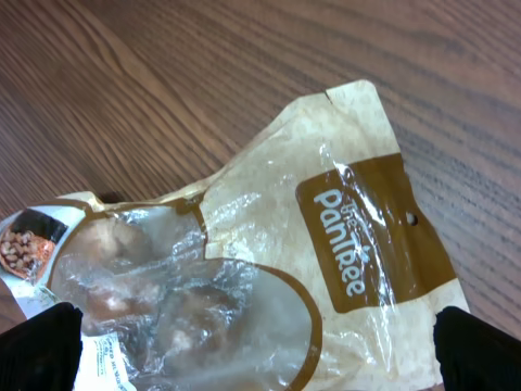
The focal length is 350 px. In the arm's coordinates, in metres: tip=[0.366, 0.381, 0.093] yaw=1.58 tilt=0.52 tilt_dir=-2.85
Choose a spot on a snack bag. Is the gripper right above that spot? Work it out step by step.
Snack bag: pixel (264, 281)
Where the gripper would land: (292, 278)
Gap right in the picture ≈ -0.013 m
Gap up in the picture ≈ -0.001 m
Picture right, in the arm's axes = (cos(yaw), sin(yaw)) = (cos(1.58), sin(1.58)) = (-0.009, 1.000)
Picture up, in the arm's axes = (-sin(yaw), cos(yaw)) = (-1.000, -0.009)
Move = gap right × picture right + gap up × picture up = -0.013 × (-0.009, 1.000) + (-0.001) × (-1.000, -0.009) = (0.001, -0.013) m
Goal = tip + move = (0.366, 0.381) + (0.001, -0.013) = (0.367, 0.368) m
Distance to move = √(0.001² + (-0.013)²) = 0.013 m
Lined up (within 0.02 m)? 0.013 < 0.02, so yes
